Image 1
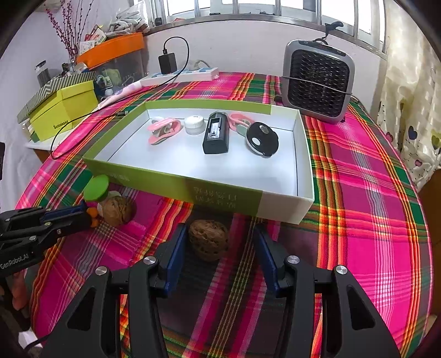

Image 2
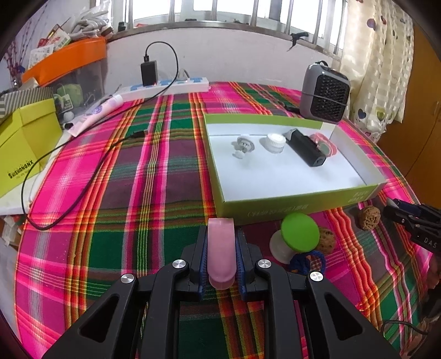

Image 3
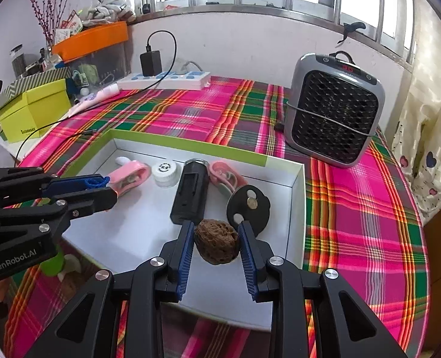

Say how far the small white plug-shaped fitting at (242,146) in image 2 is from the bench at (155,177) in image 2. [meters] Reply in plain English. Looks like 0.107 m.
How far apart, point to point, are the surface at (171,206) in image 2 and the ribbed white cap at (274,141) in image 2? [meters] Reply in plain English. I'd say 0.148 m.
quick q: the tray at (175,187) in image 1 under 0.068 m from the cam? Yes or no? no
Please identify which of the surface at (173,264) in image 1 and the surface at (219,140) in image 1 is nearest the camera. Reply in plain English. The surface at (173,264) in image 1, I think.
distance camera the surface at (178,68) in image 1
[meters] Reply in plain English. Its depth is about 0.535 m.
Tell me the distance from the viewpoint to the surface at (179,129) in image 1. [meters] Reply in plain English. 0.223 m or so.
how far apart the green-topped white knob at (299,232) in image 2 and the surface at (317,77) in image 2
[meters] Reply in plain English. Estimated: 0.305 m.
